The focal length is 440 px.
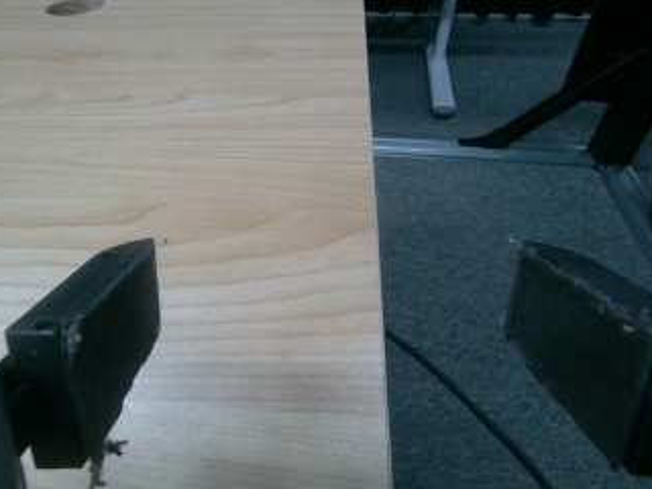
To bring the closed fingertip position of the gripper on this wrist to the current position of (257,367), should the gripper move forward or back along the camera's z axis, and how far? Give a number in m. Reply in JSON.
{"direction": "forward", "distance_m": 0.024}

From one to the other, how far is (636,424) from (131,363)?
0.083 m

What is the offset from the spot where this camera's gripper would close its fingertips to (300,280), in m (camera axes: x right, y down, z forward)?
(-0.009, 0.007, 0.048)

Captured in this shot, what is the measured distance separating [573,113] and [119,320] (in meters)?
1.552

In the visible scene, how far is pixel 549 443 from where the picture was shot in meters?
0.703

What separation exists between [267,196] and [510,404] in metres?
0.694

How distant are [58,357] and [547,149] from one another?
135.1cm

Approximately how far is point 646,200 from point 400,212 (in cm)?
57.8

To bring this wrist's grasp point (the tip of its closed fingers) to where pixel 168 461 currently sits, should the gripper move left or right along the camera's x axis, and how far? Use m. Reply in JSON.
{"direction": "left", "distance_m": 0.042}

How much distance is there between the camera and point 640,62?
103.3 centimetres

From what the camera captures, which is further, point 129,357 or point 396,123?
point 396,123

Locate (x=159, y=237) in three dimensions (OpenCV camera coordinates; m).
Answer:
(-0.067, -0.003, 0.174)

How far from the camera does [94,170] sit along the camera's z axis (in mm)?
203

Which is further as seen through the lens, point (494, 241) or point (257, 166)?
point (494, 241)

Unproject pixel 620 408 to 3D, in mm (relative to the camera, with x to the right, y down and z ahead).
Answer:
(44, 25, 71)

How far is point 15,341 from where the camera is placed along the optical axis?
59mm

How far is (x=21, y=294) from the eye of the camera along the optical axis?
151mm

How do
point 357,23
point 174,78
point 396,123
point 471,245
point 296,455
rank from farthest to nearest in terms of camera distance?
point 396,123 > point 471,245 > point 357,23 > point 174,78 > point 296,455

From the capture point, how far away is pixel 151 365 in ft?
0.444

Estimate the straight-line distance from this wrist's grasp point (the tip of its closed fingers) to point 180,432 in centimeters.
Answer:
6.2

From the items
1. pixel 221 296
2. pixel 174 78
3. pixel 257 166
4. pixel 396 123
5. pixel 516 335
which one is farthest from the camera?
pixel 396 123

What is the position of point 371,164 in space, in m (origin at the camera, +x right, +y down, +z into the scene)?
(0.021, -0.038, 0.211)

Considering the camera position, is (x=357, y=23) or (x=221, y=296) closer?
(x=221, y=296)

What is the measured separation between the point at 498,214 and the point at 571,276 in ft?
3.402

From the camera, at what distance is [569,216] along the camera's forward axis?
105.7 cm

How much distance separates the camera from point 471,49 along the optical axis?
1.674 m

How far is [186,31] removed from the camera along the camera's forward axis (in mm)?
324
